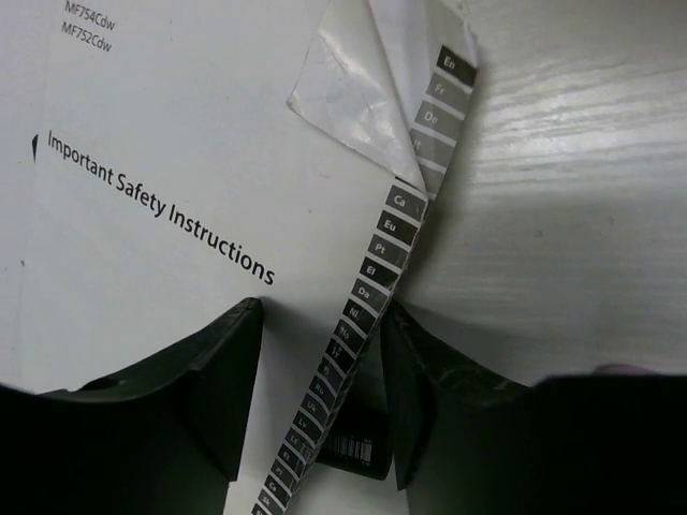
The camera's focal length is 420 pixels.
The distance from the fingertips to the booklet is 3 inches.
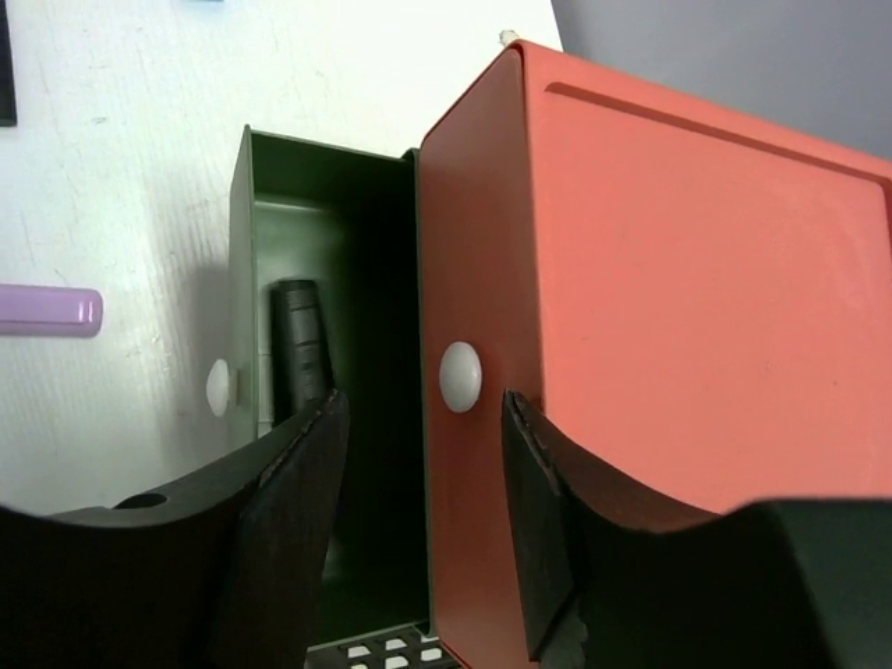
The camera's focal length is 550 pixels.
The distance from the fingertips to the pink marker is 9 inches.
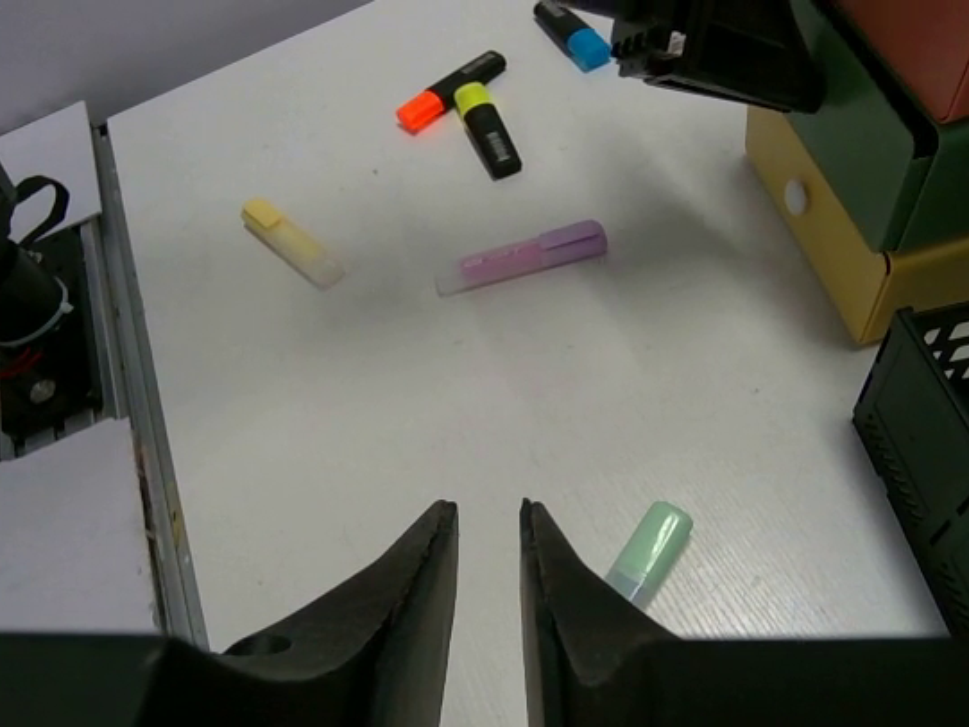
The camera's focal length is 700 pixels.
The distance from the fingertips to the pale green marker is 9 inches.
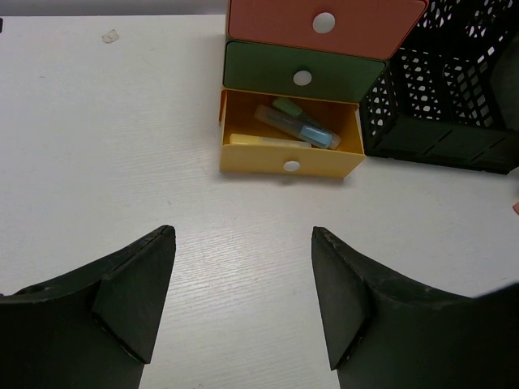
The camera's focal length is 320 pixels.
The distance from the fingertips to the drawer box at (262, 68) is 11 inches.
